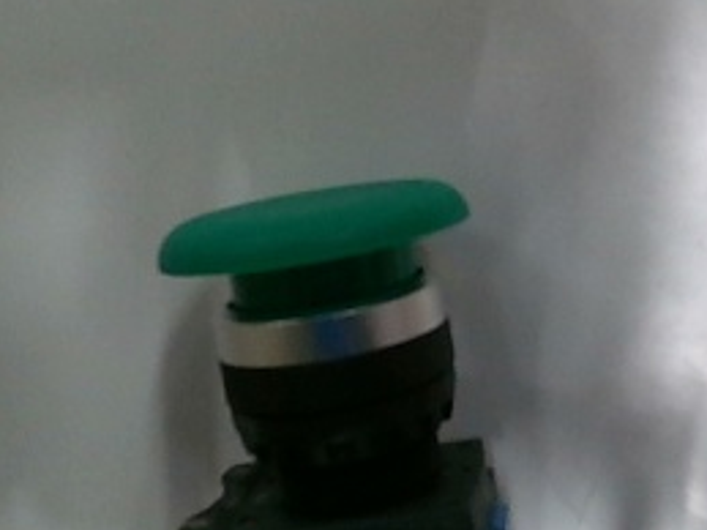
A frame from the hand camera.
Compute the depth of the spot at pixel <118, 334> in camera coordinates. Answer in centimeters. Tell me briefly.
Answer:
From the viewpoint of this photo, the spot at pixel <118, 334> is 17.2cm away.
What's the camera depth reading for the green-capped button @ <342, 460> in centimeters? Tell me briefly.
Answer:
The camera sees the green-capped button @ <342, 460> at a depth of 13.5cm.
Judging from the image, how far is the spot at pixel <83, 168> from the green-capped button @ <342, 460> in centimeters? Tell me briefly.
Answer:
The spot at pixel <83, 168> and the green-capped button @ <342, 460> are 6.5cm apart.
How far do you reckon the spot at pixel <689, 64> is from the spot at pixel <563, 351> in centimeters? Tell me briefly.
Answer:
The straight-line distance between the spot at pixel <689, 64> and the spot at pixel <563, 351> is 4.7cm.
